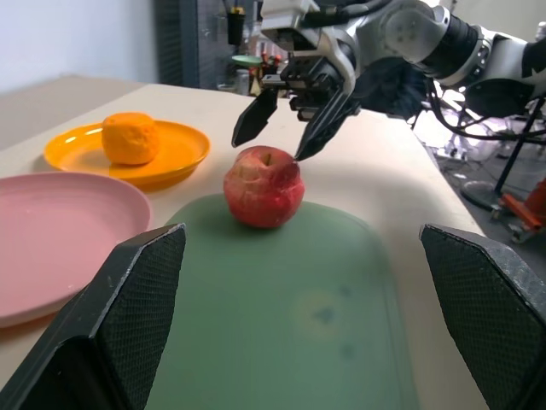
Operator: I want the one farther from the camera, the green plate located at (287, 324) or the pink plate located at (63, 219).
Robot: The pink plate
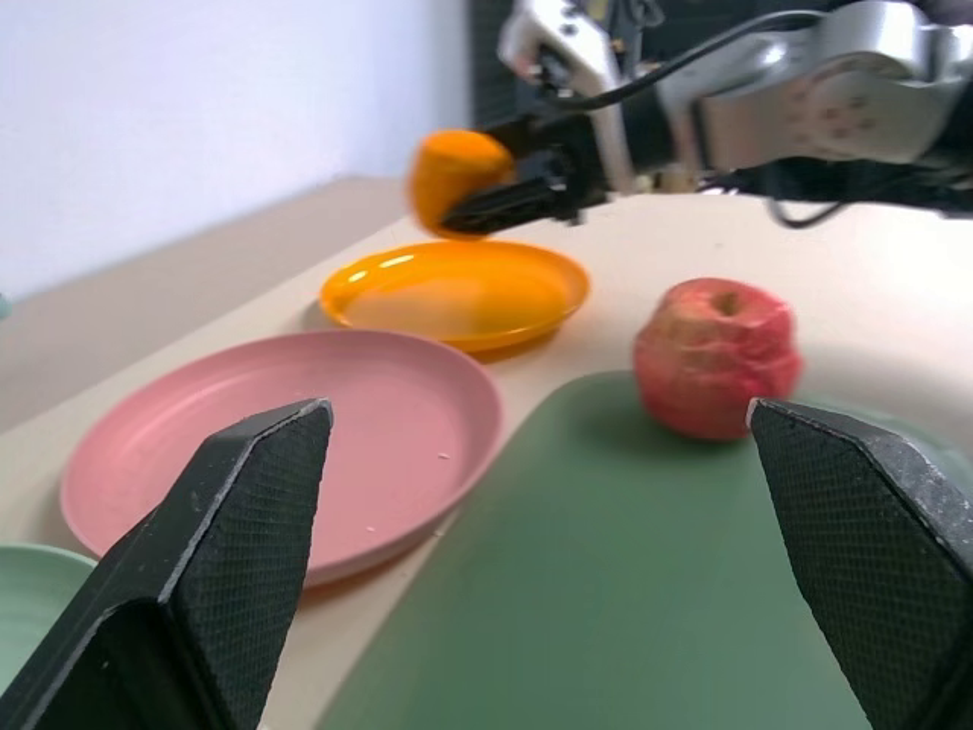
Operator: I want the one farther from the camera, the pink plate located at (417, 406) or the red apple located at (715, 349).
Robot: The pink plate
